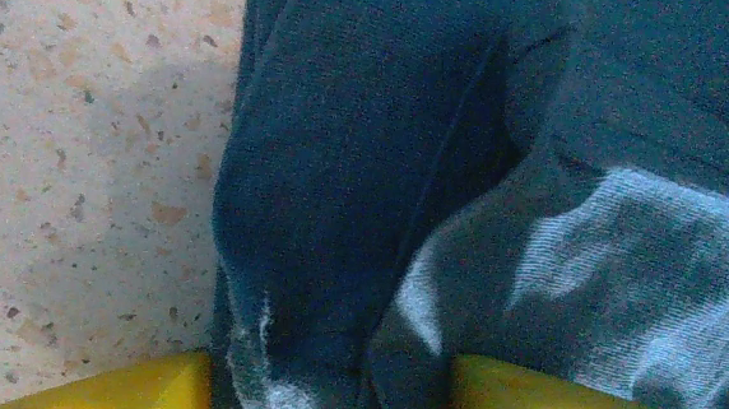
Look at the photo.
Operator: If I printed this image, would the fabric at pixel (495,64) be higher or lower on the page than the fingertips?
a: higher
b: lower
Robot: a: higher
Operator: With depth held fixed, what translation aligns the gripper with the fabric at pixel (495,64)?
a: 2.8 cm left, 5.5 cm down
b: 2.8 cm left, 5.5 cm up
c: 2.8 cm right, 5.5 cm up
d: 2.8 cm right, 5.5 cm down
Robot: c: 2.8 cm right, 5.5 cm up
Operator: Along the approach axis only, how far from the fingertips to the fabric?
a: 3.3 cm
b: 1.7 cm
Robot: b: 1.7 cm
